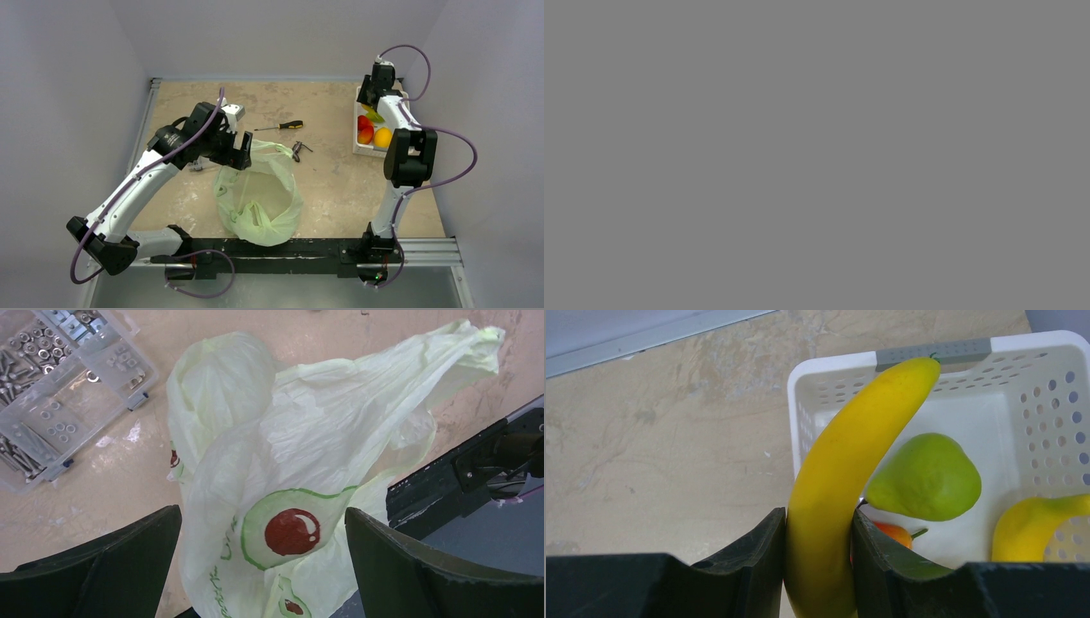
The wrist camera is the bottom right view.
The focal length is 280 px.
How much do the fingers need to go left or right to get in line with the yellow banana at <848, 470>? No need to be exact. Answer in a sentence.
The side offset from the fingertips to the yellow banana at <848, 470> works out to 1cm to the right.
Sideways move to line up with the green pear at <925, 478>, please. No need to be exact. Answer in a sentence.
The arm's lateral step to align the jaws with the green pear at <925, 478> is 8cm to the right.
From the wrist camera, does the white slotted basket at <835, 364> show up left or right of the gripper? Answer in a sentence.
To grasp the white slotted basket at <835, 364>, the jaws have to slide right.
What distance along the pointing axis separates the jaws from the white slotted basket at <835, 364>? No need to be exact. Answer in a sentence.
In the pointing direction, the distance still to close between the jaws and the white slotted basket at <835, 364> is 11cm.
